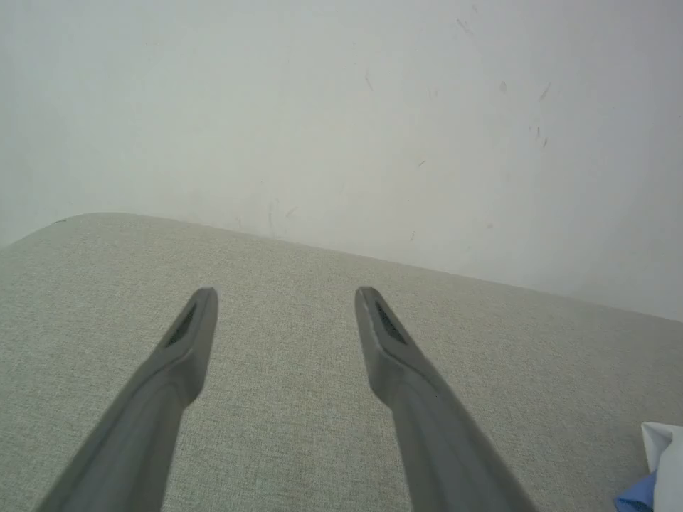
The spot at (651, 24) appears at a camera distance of 51.6 cm.
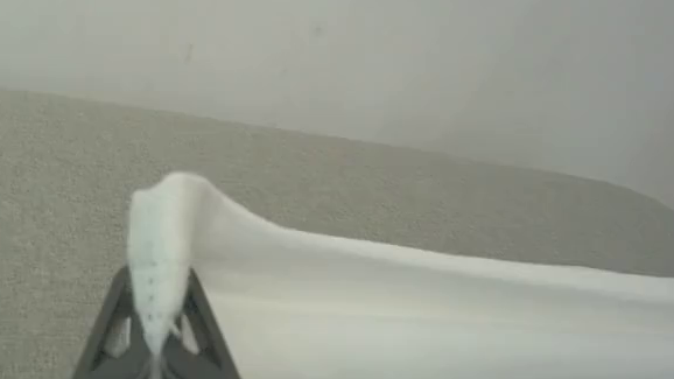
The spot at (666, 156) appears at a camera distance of 97.6 cm.
